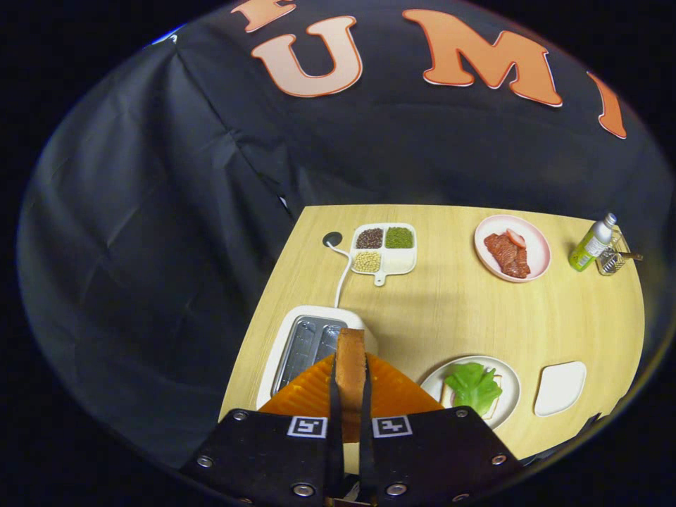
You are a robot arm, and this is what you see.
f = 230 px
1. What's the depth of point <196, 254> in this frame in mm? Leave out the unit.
746
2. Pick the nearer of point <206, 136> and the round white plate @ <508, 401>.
round white plate @ <508, 401>
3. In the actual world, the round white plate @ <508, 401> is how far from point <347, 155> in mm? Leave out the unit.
881
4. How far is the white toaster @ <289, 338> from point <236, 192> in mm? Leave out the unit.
742
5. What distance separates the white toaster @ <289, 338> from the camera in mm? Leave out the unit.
300
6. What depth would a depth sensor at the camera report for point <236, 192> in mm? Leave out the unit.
822
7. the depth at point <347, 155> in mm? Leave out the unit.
720
